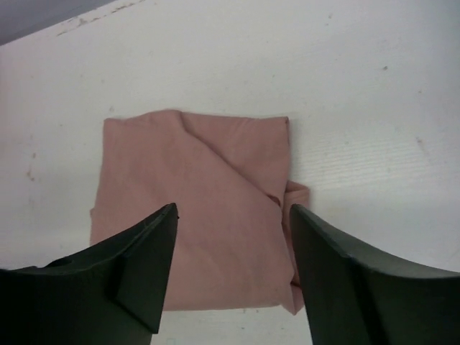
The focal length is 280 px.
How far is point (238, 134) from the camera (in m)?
0.314
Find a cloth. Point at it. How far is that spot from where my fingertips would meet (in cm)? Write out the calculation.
Where the fingertips would meet: pixel (233, 211), depth ≈ 14.9 cm
Cloth: pixel (221, 167), depth ≈ 31.5 cm
Ahead = object depth − fingertip depth = 31.5 − 14.9 = 16.6 cm
Right of the fingertips ≈ -1.5 cm
Down from the fingertips ≈ -2.9 cm
Distance = √(ahead² + right² + down²) = √(16.6² + (-1.5)² + (-2.9)²) = 16.9 cm
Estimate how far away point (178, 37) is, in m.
0.366
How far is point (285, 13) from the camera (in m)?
0.321
